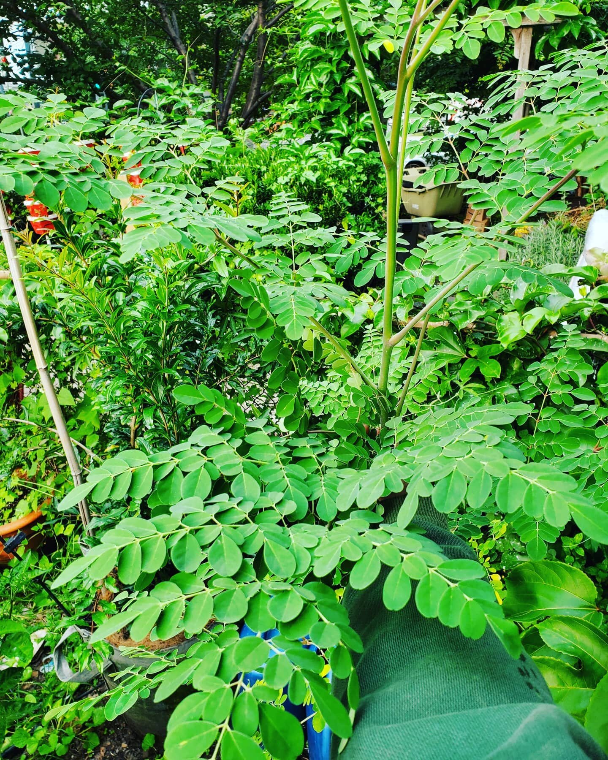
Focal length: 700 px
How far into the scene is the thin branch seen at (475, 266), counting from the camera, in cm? 91 centimeters.
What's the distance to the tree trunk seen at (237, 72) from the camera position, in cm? 385 centimeters.
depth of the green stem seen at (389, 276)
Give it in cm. 94 centimeters.
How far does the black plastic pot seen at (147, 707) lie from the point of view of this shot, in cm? 126 centimeters.
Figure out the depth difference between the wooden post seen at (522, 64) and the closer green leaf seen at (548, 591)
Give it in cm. 177 centimeters.
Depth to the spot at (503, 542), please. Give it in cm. 143 centimeters.
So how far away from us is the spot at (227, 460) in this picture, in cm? 80 centimeters.
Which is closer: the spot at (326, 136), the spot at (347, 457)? The spot at (347, 457).
